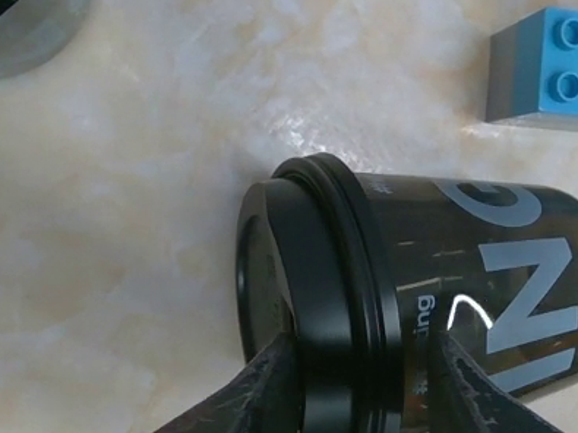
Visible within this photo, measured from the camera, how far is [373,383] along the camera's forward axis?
131 millimetres

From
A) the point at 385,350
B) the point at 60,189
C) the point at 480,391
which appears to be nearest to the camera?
the point at 480,391

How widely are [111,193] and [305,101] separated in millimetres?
69

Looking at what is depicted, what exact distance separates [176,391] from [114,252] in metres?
0.050

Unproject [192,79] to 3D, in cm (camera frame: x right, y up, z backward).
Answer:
(-3.0, 4.4, -21.4)

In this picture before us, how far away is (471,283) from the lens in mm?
147

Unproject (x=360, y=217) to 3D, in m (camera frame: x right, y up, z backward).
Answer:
(0.016, 0.000, -0.140)

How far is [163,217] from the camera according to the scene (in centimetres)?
21.4

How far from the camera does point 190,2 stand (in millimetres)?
213

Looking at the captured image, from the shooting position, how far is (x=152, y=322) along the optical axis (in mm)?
215

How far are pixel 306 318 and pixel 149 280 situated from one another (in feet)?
0.312

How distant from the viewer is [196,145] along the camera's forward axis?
21.5cm

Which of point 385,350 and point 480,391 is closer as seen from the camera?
point 480,391

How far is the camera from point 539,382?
16.5 centimetres

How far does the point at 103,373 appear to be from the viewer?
214 millimetres

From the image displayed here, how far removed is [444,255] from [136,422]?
0.126 meters

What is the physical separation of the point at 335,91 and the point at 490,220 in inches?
3.26

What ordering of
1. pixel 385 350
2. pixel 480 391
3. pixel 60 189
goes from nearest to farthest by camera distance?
pixel 480 391 < pixel 385 350 < pixel 60 189

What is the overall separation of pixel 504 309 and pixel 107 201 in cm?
12.9

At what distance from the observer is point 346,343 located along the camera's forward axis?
0.133 m

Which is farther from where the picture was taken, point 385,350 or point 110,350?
point 110,350

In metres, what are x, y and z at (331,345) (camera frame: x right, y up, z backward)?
(0.009, -0.027, -0.132)

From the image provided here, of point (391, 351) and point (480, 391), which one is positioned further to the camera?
point (391, 351)
